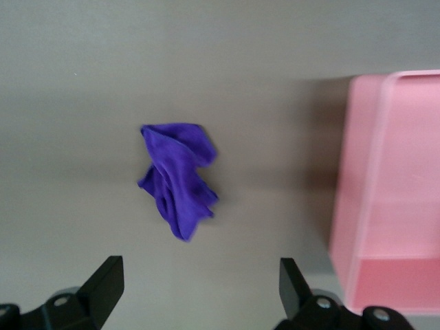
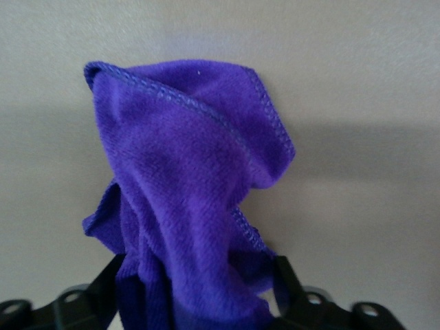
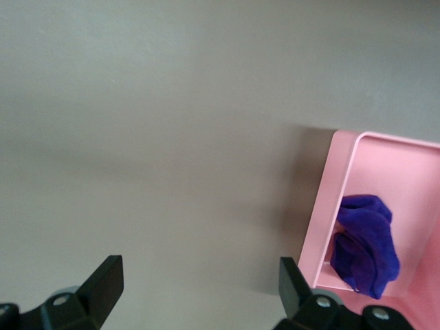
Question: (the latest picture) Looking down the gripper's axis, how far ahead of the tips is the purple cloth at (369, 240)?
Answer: 24.8cm

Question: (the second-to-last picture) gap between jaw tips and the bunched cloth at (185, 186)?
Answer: 8.5cm

